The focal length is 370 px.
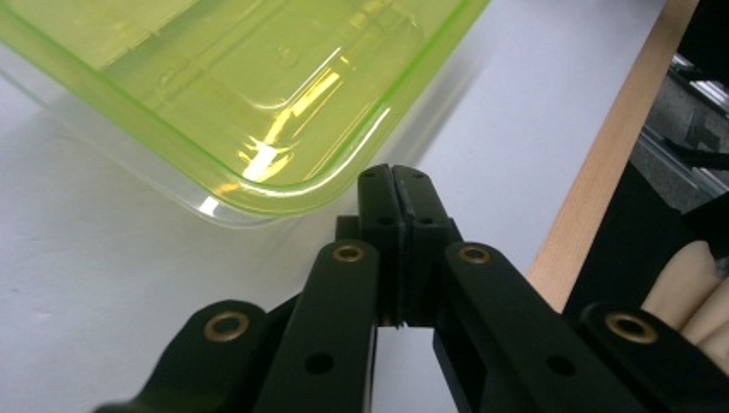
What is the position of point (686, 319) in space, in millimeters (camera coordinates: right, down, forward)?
(237, 83, 273)

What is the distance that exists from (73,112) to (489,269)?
0.14 m

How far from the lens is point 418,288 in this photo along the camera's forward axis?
0.09 meters

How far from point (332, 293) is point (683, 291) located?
33.4 cm

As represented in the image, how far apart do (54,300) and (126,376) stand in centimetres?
3.1

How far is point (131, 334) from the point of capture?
0.364 ft

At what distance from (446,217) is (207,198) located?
0.09 meters

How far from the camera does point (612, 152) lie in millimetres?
210

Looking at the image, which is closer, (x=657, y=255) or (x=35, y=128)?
(x=35, y=128)

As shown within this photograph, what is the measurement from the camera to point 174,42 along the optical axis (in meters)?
0.15

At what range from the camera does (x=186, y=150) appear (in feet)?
0.44

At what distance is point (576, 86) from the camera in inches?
8.14

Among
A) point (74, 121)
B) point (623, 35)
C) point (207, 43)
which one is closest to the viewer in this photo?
point (74, 121)

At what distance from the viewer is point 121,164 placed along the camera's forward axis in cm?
12.7

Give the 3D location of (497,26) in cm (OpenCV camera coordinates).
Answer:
(7.3, -9.9, 20.5)

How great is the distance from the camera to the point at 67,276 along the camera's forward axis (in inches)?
4.40

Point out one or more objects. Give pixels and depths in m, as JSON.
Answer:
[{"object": "green lid", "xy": [258, 78], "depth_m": 0.154}]

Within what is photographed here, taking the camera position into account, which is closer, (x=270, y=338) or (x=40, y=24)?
(x=270, y=338)
